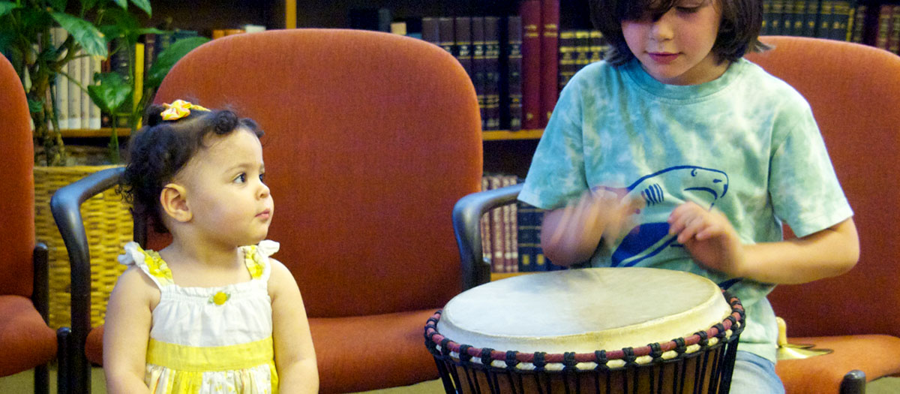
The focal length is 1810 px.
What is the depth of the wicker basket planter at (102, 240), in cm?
306.8
